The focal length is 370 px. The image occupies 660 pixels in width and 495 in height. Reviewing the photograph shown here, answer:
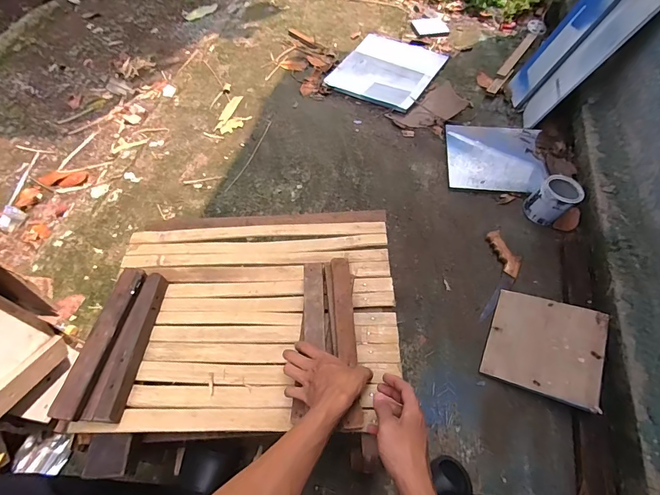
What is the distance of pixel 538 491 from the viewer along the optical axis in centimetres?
81.2

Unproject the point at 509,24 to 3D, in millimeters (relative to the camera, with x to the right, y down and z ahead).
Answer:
(872, -1087, 1793)

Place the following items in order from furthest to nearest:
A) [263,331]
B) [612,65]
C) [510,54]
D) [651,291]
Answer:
[510,54], [612,65], [651,291], [263,331]

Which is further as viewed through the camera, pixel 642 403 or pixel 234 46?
pixel 234 46

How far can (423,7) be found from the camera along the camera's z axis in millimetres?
1892

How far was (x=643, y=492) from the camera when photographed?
2.423 feet

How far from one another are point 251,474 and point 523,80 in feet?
5.280

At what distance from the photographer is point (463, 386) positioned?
92.4 centimetres

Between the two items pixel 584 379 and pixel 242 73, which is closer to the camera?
pixel 584 379

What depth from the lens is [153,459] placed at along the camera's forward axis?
835 millimetres

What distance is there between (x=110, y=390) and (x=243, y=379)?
0.630 feet

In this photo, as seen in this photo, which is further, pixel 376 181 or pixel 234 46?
pixel 234 46

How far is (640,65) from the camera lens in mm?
1066

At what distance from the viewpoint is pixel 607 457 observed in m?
0.817

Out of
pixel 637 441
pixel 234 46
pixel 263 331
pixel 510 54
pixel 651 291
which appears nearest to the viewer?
pixel 263 331

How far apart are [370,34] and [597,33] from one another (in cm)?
95.7

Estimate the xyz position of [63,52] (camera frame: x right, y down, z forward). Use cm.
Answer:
(-141.7, -103.8, 196.3)

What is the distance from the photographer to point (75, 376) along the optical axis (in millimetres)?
528

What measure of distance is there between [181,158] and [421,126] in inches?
36.44

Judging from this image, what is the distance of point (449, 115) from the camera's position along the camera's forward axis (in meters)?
1.408

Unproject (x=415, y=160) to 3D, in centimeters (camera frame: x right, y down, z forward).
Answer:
(30.8, -31.4, 133.2)

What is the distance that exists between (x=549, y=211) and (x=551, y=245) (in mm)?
104

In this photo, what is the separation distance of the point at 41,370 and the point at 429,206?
1104mm
